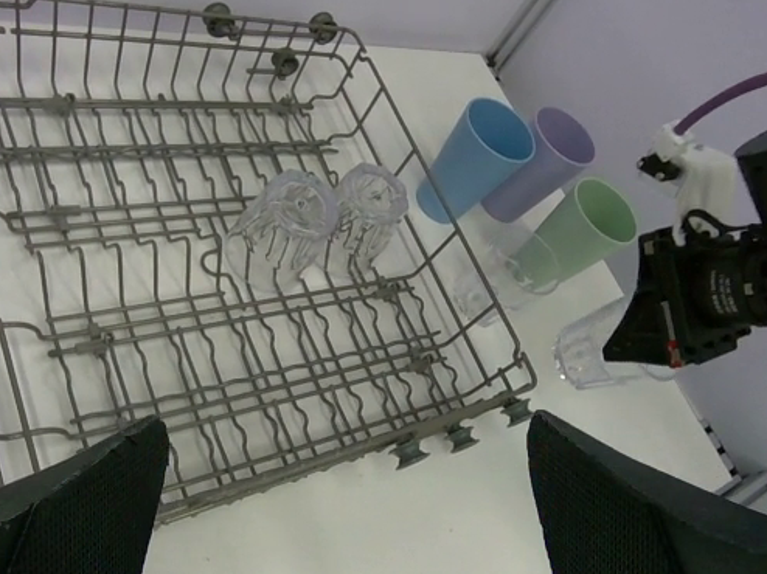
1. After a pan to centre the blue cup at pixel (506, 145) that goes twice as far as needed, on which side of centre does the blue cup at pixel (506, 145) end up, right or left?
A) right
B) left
B) left
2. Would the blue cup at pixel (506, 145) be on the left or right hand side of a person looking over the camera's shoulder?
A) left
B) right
B) right
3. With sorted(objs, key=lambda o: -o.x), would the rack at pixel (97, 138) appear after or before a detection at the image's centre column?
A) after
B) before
A) after
